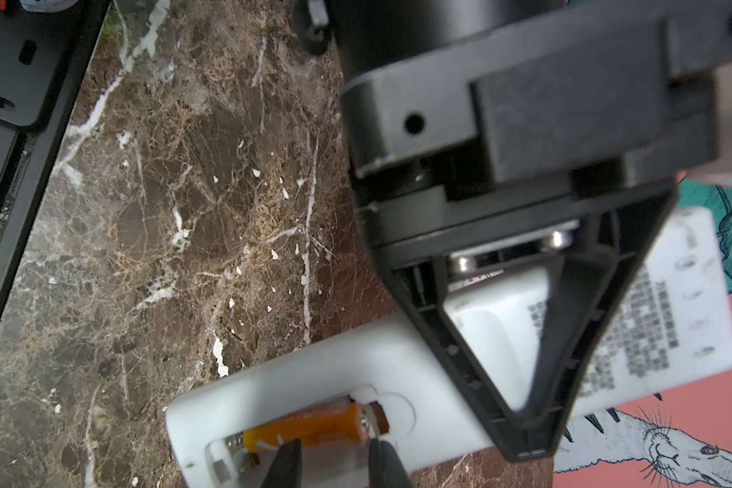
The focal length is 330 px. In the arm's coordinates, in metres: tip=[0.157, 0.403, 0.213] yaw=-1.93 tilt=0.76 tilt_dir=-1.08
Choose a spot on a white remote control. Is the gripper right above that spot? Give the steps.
White remote control: at (375, 370)
Going straight down, the gripper lands at: (314, 449)
Offset right in the image ≈ 0.016 m
Offset up in the image ≈ 0.022 m
Image right, in the arm's axes = (cos(yaw), sin(yaw)) = (cos(-1.93), sin(-1.93)) = (-0.352, -0.936)
Image up, in the arm's axes = (-sin(yaw), cos(yaw)) = (0.936, -0.352)
Move = offset right · image right + offset up · image up = 0.016 · (-0.352, -0.936) + 0.022 · (0.936, -0.352) = (0.015, -0.023) m
Target = tip + move = (0.157, 0.403) + (0.015, -0.023) = (0.172, 0.380) m
Length of the move = √(0.015² + (-0.023)²) = 0.027 m
Lined up (within 0.02 m)? 0.027 ≥ 0.02, so no
